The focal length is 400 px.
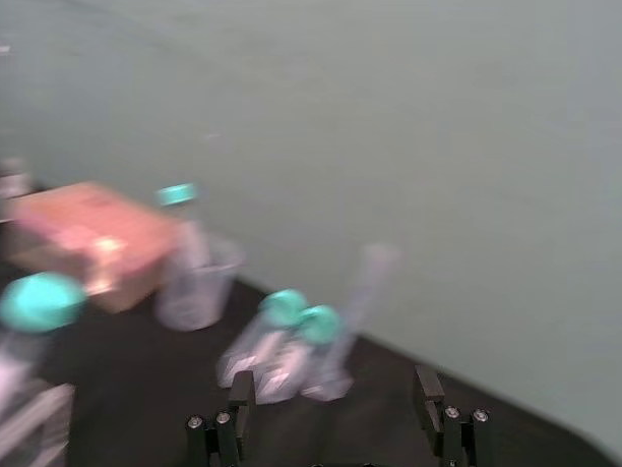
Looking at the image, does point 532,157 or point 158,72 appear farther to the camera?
point 158,72

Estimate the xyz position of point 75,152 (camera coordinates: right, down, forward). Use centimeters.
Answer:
(-49.4, -17.1, 83.7)

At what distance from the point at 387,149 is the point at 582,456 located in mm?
450

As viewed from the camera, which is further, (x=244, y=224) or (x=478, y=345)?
(x=244, y=224)

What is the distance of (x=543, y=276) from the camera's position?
0.592 m

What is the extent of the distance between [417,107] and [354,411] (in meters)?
0.433

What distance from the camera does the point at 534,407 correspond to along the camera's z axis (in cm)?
65.3

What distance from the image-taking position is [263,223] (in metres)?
0.734

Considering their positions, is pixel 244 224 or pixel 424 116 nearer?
pixel 424 116

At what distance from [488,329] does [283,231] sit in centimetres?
38.3

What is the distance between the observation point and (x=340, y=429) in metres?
0.320

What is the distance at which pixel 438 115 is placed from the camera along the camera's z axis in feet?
1.898

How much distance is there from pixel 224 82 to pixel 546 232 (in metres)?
0.556

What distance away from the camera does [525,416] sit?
44.9cm

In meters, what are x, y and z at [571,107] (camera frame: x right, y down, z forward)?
(0.340, -0.165, 0.521)

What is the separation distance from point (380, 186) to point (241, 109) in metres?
0.269

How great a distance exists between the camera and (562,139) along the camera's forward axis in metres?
0.535

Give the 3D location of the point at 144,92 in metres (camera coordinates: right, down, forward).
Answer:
(-0.304, -0.259, 0.734)

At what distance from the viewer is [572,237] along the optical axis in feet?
1.850

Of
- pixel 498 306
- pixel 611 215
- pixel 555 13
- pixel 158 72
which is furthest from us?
pixel 158 72

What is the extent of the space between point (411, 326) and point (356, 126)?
0.349 m

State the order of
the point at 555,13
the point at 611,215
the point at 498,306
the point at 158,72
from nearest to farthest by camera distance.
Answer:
the point at 555,13, the point at 611,215, the point at 498,306, the point at 158,72

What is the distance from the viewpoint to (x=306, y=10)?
597 millimetres
